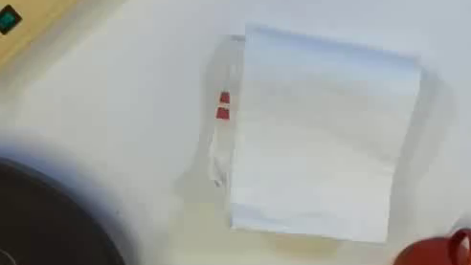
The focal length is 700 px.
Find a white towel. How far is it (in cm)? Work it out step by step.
Position in the image: (326, 99)
Endpoints: (308, 234), (335, 43)
Size in pixels = sqrt((335 - 308)**2 + (234 - 43)**2) = 193 px
Actual size ~ 16.6 cm
Distance = focal length * actual size / size in pixels = 700 * 16.6 / 193 = 60.2 cm
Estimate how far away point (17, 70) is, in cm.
60.5
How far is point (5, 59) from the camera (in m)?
0.57
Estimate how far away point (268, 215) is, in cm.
62.3
